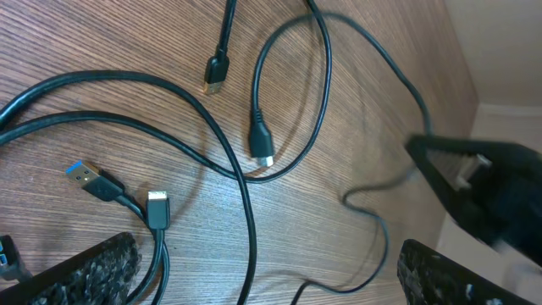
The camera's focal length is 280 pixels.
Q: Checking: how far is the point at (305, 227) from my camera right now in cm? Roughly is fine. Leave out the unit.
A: 32
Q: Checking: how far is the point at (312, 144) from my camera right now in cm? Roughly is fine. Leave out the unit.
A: 30
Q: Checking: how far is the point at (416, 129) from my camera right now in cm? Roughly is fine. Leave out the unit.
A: 49
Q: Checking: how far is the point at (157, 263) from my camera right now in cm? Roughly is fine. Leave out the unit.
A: 20
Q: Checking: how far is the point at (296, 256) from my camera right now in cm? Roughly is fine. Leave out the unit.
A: 32
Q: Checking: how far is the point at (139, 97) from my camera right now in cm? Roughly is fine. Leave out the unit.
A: 18
